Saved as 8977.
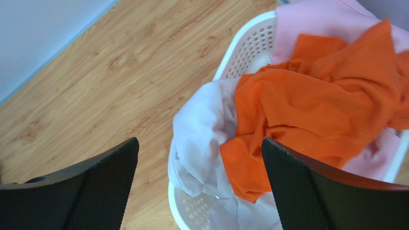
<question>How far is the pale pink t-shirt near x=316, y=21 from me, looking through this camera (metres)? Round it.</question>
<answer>0.26 metres</answer>
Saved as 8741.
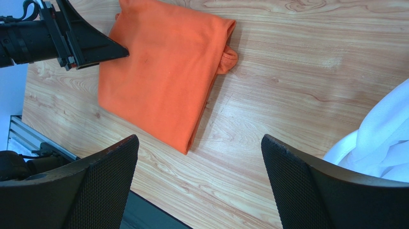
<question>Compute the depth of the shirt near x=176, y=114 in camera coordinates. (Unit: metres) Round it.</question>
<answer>0.31 metres</answer>
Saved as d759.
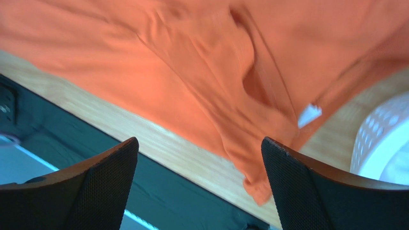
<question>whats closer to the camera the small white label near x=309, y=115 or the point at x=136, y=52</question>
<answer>the small white label near x=309, y=115</answer>
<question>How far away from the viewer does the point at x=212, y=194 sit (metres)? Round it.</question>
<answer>0.29 metres</answer>
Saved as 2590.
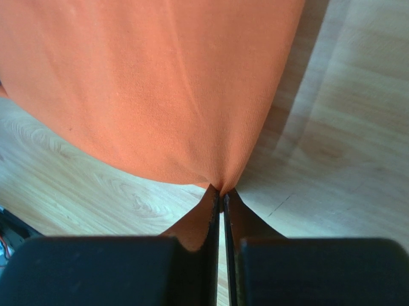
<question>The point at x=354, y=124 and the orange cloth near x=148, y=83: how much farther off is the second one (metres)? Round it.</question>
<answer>0.03 metres</answer>
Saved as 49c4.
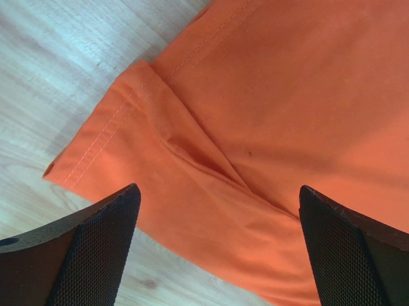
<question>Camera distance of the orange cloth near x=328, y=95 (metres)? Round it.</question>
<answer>0.18 metres</answer>
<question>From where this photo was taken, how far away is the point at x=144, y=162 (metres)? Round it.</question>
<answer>0.20 metres</answer>
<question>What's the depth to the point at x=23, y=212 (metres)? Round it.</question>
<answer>0.21 metres</answer>
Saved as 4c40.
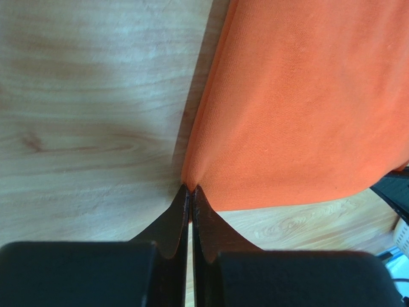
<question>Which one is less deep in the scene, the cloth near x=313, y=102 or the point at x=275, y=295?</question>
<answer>the point at x=275, y=295</answer>
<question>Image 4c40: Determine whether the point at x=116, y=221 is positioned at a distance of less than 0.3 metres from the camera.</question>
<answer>yes</answer>
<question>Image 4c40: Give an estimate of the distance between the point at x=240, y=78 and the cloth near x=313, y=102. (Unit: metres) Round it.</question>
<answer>0.05 metres</answer>
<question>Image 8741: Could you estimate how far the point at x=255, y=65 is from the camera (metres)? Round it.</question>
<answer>0.29 metres</answer>
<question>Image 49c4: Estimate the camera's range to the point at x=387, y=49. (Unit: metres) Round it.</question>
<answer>0.17 metres</answer>
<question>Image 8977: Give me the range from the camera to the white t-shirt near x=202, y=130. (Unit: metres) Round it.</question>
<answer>0.29 metres</answer>
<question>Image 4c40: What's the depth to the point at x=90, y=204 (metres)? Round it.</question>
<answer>0.12 metres</answer>
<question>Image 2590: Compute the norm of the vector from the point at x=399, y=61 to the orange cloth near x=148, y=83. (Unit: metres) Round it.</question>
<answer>0.10 metres</answer>
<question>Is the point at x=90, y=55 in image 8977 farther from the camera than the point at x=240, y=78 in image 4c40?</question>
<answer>yes</answer>
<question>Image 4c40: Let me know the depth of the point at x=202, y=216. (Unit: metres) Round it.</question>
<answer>0.10 metres</answer>
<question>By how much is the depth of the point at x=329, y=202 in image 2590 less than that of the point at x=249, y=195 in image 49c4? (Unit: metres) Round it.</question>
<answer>0.10 metres</answer>
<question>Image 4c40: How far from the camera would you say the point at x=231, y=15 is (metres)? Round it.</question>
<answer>0.11 metres</answer>
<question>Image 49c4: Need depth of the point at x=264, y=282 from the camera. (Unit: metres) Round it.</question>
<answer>0.28 metres</answer>
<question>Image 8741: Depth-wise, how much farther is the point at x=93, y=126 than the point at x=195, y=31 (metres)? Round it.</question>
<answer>0.16 metres</answer>
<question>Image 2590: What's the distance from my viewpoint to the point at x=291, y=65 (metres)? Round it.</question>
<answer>0.10 metres</answer>
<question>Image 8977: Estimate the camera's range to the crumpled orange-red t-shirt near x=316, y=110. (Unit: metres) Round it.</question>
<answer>0.22 metres</answer>
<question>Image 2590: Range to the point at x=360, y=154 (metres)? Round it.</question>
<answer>0.10 metres</answer>
